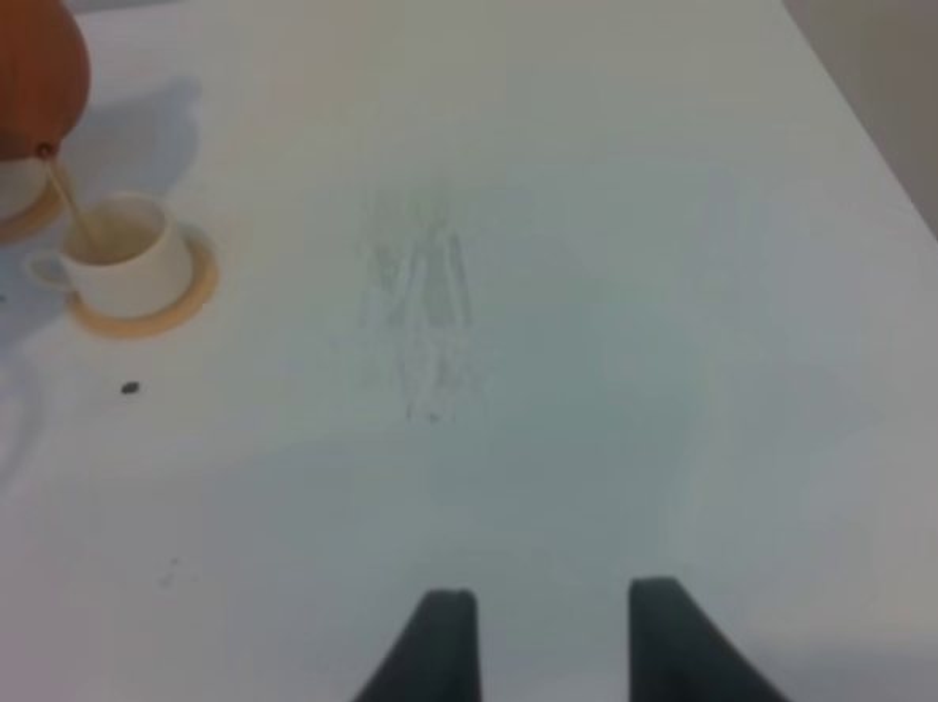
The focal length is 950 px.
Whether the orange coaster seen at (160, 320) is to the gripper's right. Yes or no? No
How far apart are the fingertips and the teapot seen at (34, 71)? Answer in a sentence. The distance separating the teapot seen at (34, 71) from the fingertips is 15.2 inches.
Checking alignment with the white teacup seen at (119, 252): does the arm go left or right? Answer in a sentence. Measured against the claw, the white teacup seen at (119, 252) lies left.
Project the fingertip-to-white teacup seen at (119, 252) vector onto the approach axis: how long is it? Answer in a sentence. The approach depth from the fingertips to the white teacup seen at (119, 252) is about 14.7 inches.
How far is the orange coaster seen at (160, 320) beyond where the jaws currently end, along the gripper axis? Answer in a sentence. Counting only the direction the gripper points, the orange coaster seen at (160, 320) is ahead of the jaw tips by 13.8 inches.
